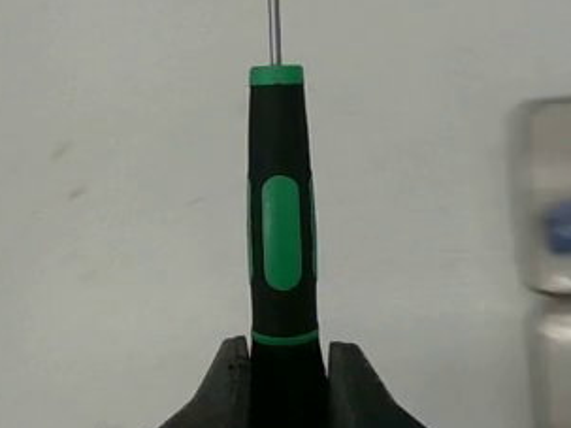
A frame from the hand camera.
Which lies at the greater depth: the spot at (528,136) or the spot at (4,411)? Answer: That's the spot at (4,411).
the depth at the spot at (161,181) in centimeters? Answer: Its depth is about 39.9 cm.
Camera distance of the spot at (472,14) in centimeters? Answer: About 36.2 cm.
Q: distance between the spot at (161,181) and the spot at (4,411) in centimeters? Answer: roughly 15.5 cm
Between the spot at (174,72) and the spot at (464,166), what's closest to the camera? Answer: The spot at (464,166) is closer to the camera.
Tell me how far into the scene the spot at (438,108) sits, measured from the camera. Give it in centimeters. Answer: 36.0 cm, roughly.
